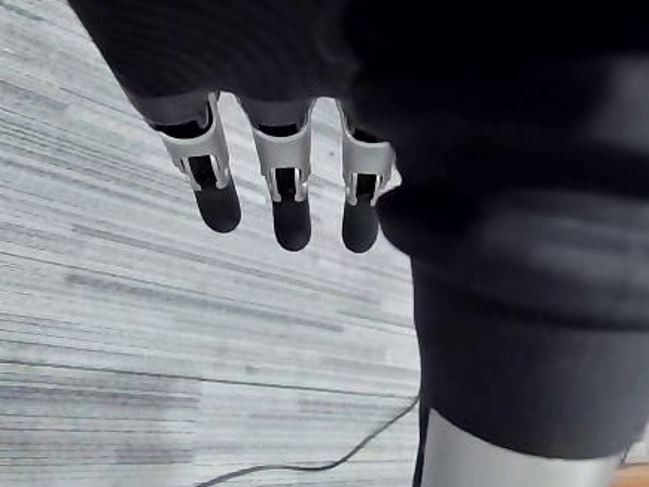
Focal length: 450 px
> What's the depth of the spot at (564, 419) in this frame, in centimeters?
Roughly 6.0 cm.
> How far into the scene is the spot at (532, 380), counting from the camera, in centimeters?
About 5.9 cm.
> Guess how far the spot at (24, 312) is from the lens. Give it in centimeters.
About 58.1 cm.
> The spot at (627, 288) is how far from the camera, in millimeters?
I'd say 52 mm.
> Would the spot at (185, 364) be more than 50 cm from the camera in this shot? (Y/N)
Y
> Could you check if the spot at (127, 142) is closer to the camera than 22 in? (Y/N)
N
